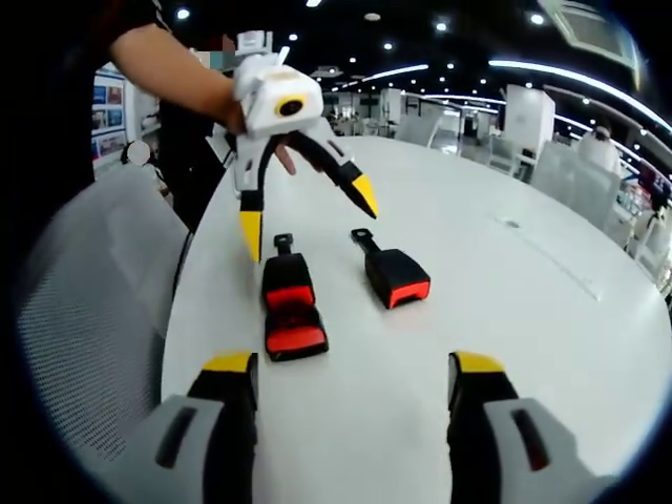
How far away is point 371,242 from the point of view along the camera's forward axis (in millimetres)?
300

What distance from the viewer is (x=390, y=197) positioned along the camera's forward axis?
45.5 cm

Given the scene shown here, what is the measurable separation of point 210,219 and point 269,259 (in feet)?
0.87

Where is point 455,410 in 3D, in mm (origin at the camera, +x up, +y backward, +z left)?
(-68, -72, -50)

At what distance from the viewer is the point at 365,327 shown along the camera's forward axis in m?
0.20

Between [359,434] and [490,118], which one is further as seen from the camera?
[490,118]

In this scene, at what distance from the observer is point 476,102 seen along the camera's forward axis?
4123mm

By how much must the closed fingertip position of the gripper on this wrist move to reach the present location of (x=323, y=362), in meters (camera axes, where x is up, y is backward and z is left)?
(-0.026, -0.042, 0.020)

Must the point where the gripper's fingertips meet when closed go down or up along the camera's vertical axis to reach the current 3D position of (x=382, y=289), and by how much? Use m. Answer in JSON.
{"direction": "up", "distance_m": 0.030}

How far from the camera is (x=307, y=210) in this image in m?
0.41

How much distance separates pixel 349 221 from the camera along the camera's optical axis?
36.9 cm

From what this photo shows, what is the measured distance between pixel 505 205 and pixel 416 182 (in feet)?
0.85

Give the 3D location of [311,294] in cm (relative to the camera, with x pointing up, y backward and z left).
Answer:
(-3.5, -20.3, 3.0)

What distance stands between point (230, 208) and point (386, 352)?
437mm

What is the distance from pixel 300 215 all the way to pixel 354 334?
26.1 cm

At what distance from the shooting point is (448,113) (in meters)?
4.59

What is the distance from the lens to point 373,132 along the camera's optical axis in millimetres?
5068

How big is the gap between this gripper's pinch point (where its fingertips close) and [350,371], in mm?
46

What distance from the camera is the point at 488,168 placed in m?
0.86

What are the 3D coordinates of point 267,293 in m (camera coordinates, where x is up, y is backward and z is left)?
(-0.034, -0.192, 0.070)

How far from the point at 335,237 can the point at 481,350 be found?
0.24m

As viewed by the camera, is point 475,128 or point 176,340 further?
point 475,128

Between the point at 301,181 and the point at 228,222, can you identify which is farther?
the point at 301,181

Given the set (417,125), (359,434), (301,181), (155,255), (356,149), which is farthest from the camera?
(417,125)

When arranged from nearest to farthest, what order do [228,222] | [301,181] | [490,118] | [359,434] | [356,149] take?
[359,434] < [228,222] < [301,181] < [356,149] < [490,118]

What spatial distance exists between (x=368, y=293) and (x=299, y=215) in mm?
220

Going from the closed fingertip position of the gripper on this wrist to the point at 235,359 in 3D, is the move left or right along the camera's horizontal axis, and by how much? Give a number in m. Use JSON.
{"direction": "left", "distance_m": 0.056}
